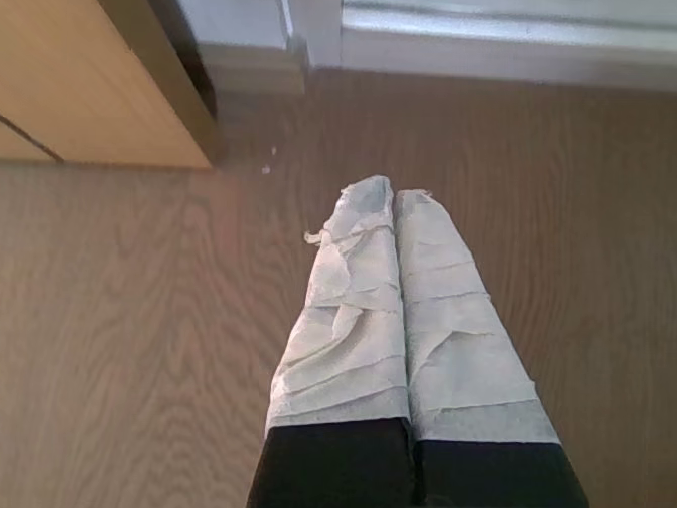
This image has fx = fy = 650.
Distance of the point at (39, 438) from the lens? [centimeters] 60.2 cm from the camera.
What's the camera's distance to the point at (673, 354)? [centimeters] Close to 61.8 cm.
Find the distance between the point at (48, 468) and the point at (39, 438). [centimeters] They're about 2.9 cm apart.
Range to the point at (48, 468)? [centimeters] Around 59.8 cm.
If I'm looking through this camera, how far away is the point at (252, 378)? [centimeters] Roughly 61.1 cm.
